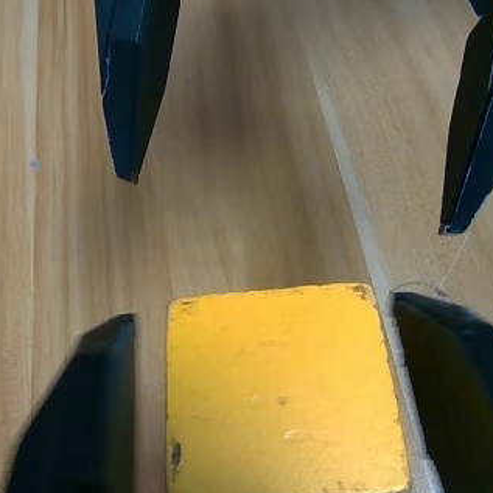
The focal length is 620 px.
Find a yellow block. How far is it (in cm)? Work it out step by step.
Location: (286, 442)
Edge pixels: (166, 420), (396, 401)
Size in the image = √((396 − 166)² + (420 − 401)²) = 231 px
Actual size ≈ 4.0 cm
Depth = focal length × actual size ÷ size in the image = 620 × 4.0 ÷ 231 = 10.7 cm
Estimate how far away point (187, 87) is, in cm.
30.4
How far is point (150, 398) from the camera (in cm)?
23.2
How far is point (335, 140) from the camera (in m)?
0.282
